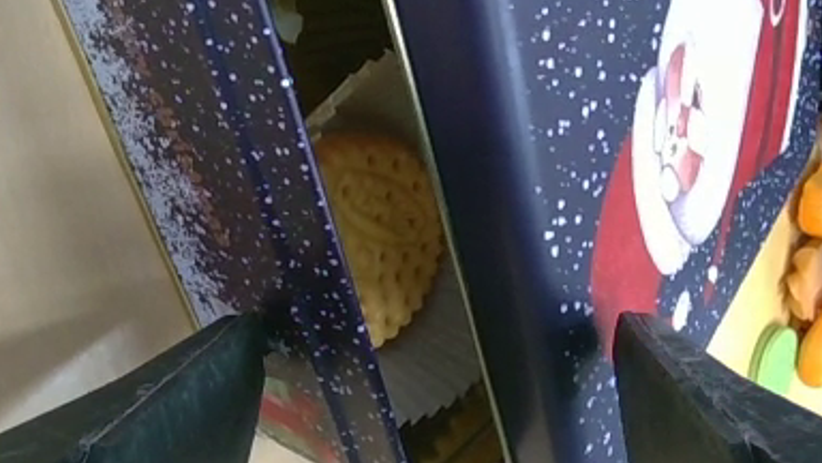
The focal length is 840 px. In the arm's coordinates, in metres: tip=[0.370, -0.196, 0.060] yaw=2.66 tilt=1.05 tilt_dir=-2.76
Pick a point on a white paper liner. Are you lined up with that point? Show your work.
White paper liner: at (429, 363)
Spot straight below the gripper: (437, 326)
Error right in the picture ≈ 0.023 m
Error up in the picture ≈ -0.018 m
Picture right, in the arm's axes = (cos(yaw), sin(yaw)) = (cos(2.66), sin(2.66)) = (-0.886, 0.463)
Picture up, in the arm's axes = (-sin(yaw), cos(yaw)) = (-0.463, -0.886)
Move = error right * picture right + error up * picture up = 0.023 * (-0.886, 0.463) + (-0.018) * (-0.463, -0.886) = (-0.012, 0.027) m
Target = tip + move = (0.370, -0.196) + (-0.012, 0.027) = (0.358, -0.169) m
Distance to move = sqrt((-0.012)^2 + 0.027^2) = 0.030 m
Lined up (within 0.02 m)? 0.030 >= 0.02, so no
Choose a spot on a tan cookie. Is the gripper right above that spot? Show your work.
Tan cookie: at (375, 181)
Spot straight below the gripper: (437, 326)
Error right in the picture ≈ 0.014 m (measured in the arm's xy plane; from this camera angle, the point appears left of the landing spot)
Error up in the picture ≈ 0.023 m
Picture right, in the arm's axes = (cos(yaw), sin(yaw)) = (cos(2.66), sin(2.66)) = (-0.886, 0.463)
Picture up, in the arm's axes = (-sin(yaw), cos(yaw)) = (-0.463, -0.886)
Move = error right * picture right + error up * picture up = 0.014 * (-0.886, 0.463) + 0.023 * (-0.463, -0.886) = (-0.023, -0.014) m
Target = tip + move = (0.370, -0.196) + (-0.023, -0.014) = (0.347, -0.210) m
Distance to move = sqrt((-0.023)^2 + (-0.014)^2) = 0.027 m
Lined up (within 0.02 m)? 0.027 >= 0.02, so no
